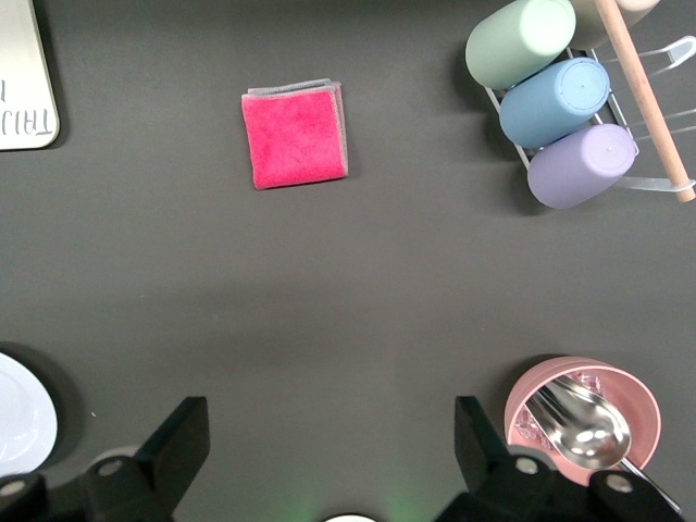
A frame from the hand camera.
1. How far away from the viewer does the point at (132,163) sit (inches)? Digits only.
21.8
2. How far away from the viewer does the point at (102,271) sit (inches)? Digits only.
23.2
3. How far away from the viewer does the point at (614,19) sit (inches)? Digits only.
14.0
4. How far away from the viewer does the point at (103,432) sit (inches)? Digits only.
25.6
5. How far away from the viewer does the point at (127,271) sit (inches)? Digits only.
23.2
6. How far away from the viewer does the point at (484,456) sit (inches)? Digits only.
4.5
